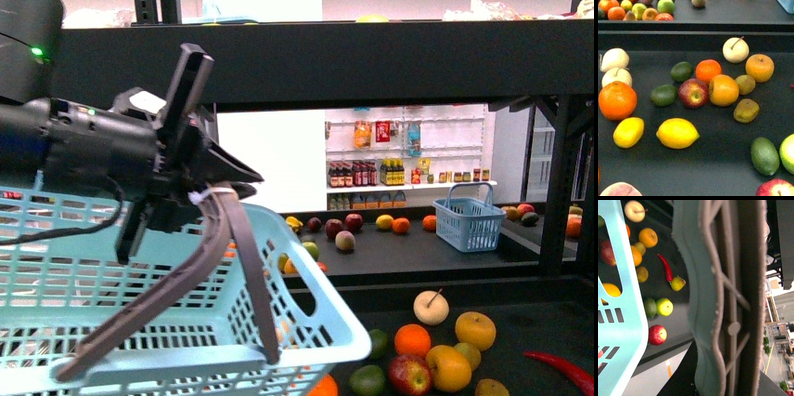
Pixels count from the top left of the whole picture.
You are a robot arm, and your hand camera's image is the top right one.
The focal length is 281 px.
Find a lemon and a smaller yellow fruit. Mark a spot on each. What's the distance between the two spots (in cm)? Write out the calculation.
Lemon: pixel (677, 134), depth ≈ 62.1 cm
Smaller yellow fruit: pixel (629, 133), depth ≈ 63.1 cm
Gap across the image ≈ 11.0 cm
Depth gap = 63.1 - 62.1 = 1.0 cm
Distance = sqrt(gap across the image^2 + depth gap^2) = sqrt(11.0^2 + 1.0^2) = 11.0 cm
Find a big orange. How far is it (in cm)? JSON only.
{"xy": [618, 100], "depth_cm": 68.6}
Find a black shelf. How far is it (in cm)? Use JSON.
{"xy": [709, 185], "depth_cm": 56.1}
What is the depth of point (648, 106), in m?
0.780
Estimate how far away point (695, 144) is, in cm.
65.7
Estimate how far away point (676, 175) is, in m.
0.584
